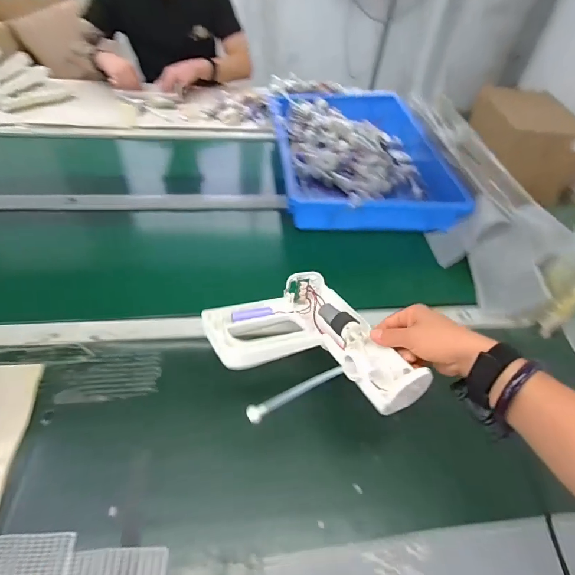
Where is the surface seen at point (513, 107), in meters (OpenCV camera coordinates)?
(1.304, -1.035, 2.150)

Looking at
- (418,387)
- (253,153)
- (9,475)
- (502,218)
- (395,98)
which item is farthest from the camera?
(253,153)

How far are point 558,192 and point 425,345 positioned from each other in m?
1.90

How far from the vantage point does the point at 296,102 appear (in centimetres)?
105.5

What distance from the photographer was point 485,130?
7.223ft

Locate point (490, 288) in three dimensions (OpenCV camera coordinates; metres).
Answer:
(0.363, 0.002, 0.667)

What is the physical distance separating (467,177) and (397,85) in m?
2.00

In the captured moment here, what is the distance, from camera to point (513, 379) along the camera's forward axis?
0.35 meters

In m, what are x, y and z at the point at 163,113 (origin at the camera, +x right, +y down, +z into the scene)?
(-0.380, -0.536, 1.146)

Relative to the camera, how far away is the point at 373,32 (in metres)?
2.31

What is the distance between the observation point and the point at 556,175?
1781 mm

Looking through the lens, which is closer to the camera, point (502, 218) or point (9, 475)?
point (9, 475)

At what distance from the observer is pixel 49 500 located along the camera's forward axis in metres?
0.42

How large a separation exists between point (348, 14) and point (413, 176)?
2.07 m

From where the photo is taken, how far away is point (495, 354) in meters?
0.37

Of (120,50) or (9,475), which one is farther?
(120,50)

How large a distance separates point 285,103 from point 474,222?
636mm

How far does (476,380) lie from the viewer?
1.226 feet

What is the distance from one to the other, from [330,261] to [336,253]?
1.9cm

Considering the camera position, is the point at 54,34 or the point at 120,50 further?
the point at 120,50

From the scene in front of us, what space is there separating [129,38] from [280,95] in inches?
27.68

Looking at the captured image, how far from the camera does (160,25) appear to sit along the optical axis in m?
1.35

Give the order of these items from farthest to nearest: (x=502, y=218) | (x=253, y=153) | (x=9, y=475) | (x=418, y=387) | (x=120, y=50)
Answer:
1. (x=253, y=153)
2. (x=120, y=50)
3. (x=502, y=218)
4. (x=9, y=475)
5. (x=418, y=387)
